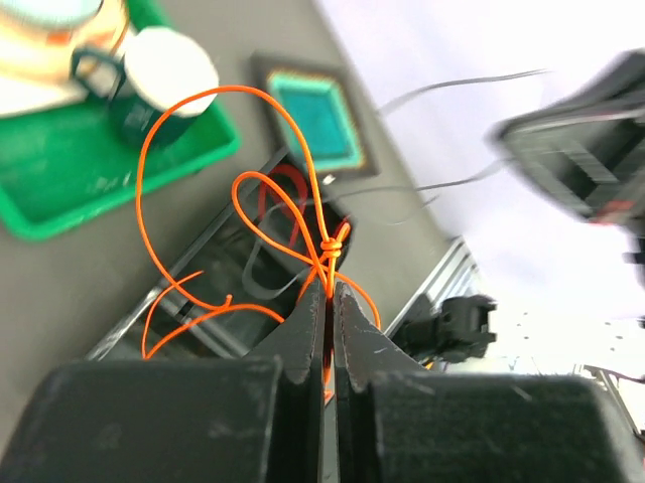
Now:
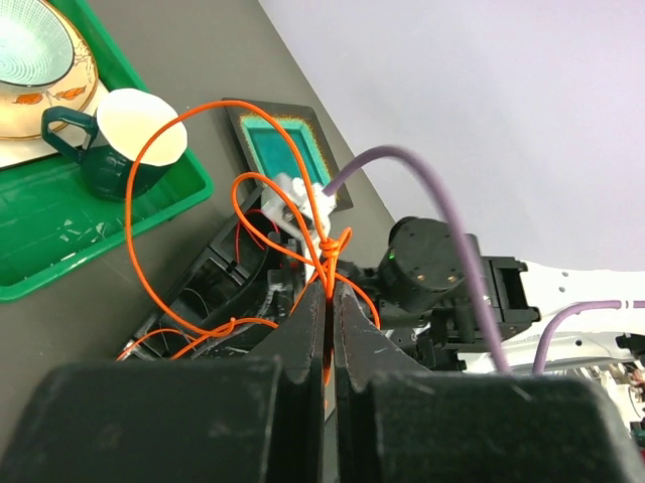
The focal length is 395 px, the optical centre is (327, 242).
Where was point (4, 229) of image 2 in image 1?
[34, 170]
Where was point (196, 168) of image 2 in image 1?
[222, 121]
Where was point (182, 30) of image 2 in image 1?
out of view
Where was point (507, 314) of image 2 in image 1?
moved
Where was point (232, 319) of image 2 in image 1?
moved
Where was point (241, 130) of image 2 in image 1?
[271, 86]
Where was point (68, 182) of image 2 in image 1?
[96, 126]
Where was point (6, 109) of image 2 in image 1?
[37, 46]
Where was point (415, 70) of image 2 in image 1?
[455, 33]
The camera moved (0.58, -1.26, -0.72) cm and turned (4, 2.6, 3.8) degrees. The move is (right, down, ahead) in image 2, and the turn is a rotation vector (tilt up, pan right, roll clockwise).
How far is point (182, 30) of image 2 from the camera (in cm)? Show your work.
Match in image 1: out of view, so can't triangulate
Depth ≈ 61.5 cm
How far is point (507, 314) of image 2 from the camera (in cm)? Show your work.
Match in image 1: it moved, so can't triangulate
Depth ≈ 32.7 cm
